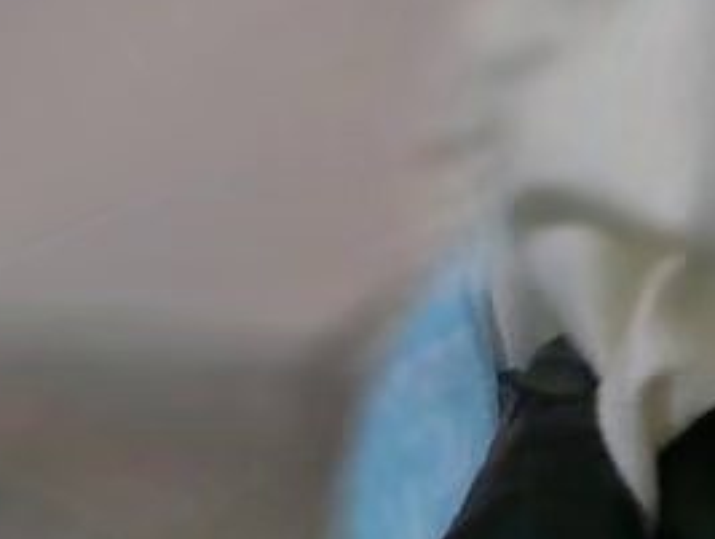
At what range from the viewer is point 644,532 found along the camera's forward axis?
0.225ft

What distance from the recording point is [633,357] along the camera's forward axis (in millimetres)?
75

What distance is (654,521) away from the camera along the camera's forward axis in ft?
0.227

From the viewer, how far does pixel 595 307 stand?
8.2 centimetres

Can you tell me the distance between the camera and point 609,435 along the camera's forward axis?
72 millimetres
